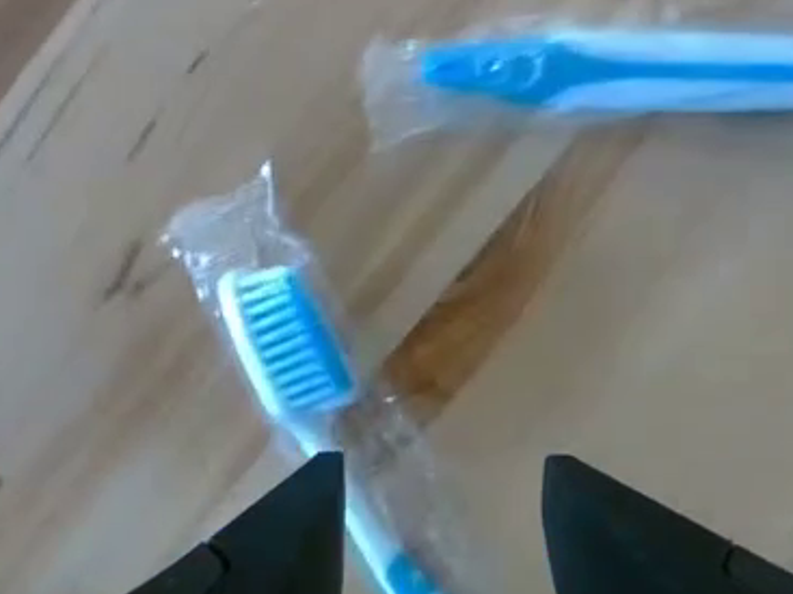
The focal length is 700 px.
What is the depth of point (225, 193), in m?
0.134
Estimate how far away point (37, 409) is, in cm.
13.9
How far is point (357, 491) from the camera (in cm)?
14.6
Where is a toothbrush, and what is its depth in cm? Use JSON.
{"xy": [569, 72], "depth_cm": 13.1}
